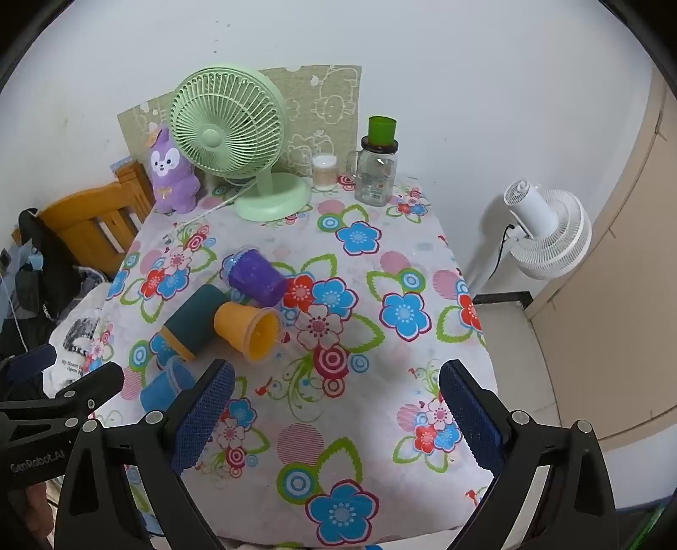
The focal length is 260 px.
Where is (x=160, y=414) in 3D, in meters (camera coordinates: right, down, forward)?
(-0.059, 0.042, 0.065)

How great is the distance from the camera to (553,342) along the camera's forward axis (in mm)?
992

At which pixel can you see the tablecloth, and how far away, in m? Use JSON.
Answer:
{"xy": [381, 262], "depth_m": 0.444}

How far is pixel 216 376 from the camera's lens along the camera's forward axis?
0.312 ft

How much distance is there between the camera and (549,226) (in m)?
0.507

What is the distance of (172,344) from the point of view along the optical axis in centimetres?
29.6

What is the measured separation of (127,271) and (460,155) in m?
0.859

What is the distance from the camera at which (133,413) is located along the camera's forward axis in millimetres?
276

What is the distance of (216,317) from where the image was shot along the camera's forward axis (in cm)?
32.8

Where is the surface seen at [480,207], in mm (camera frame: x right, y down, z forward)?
(458, -264, 713)

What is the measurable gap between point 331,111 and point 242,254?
15.09 inches

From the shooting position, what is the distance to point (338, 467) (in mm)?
262

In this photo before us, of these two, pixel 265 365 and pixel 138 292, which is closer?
pixel 265 365

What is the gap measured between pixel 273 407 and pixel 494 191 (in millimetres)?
812

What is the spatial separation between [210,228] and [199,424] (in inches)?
20.19

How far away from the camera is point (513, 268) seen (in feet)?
3.391

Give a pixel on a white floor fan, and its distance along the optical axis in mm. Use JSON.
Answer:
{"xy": [546, 233], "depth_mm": 521}

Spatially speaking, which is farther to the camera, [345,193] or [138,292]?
[345,193]
